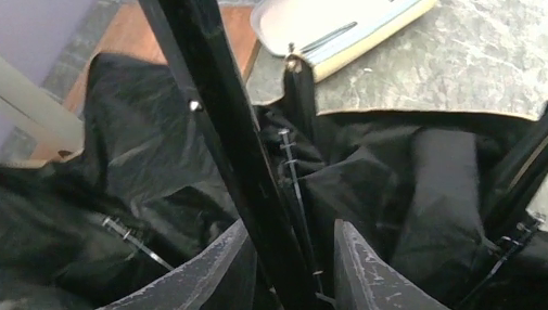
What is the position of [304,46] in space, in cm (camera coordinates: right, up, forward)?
(3.5, 12.2, 53.3)

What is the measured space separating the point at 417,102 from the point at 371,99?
48 mm

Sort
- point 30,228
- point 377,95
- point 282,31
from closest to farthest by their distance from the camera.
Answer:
point 30,228 < point 377,95 < point 282,31

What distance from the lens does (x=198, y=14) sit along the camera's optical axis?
0.08 m

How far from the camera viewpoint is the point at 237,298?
0.11m

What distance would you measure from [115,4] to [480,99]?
51.6cm

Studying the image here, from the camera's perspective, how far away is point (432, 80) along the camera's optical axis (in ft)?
1.58

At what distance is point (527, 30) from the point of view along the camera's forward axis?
0.48 m

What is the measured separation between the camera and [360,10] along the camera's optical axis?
0.55 m

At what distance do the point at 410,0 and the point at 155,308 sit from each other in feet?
1.64

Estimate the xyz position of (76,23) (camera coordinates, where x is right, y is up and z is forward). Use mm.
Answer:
(-277, 185, 693)

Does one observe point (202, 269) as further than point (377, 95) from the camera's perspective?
No

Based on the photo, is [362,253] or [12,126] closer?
[362,253]

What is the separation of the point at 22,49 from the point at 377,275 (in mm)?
651

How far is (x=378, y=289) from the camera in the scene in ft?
0.28

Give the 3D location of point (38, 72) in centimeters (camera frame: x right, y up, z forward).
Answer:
(-30.8, 10.8, 64.7)

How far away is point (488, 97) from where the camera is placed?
0.45 meters

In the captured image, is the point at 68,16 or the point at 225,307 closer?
the point at 225,307

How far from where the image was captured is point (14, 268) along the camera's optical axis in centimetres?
27.9

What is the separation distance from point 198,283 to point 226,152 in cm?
2.7

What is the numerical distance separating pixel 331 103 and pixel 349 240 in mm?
393

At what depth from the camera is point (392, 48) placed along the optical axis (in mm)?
521

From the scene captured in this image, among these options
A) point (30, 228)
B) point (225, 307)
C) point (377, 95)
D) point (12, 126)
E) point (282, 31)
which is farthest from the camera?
point (12, 126)
